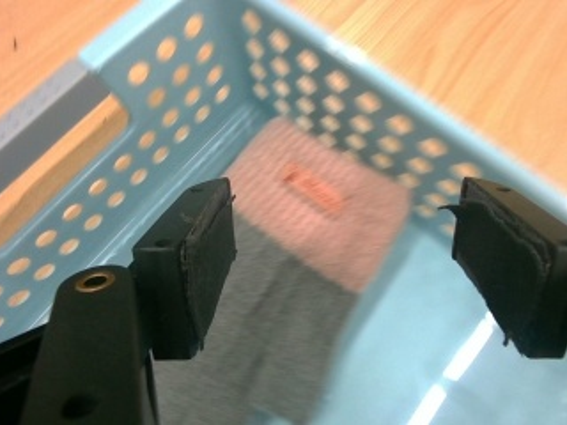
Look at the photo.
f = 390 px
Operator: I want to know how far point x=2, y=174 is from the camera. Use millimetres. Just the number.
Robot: 141
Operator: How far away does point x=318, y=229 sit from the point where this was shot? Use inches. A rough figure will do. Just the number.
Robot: 8
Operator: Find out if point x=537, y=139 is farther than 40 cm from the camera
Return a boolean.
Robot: false
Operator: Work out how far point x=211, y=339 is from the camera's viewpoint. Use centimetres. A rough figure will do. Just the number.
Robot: 19
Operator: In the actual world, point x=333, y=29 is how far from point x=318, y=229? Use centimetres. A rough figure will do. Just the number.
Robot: 13
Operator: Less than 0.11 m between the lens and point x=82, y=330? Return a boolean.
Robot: true
